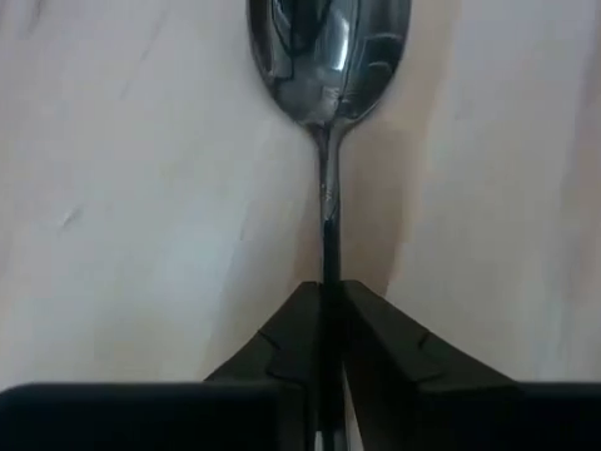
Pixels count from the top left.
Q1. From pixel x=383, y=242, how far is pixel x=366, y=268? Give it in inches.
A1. 0.3 inches

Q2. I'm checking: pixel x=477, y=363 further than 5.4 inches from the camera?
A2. nope

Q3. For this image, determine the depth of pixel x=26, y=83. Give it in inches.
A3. 4.5 inches

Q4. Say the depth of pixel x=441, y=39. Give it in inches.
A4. 4.8 inches

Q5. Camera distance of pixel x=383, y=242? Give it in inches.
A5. 4.5 inches

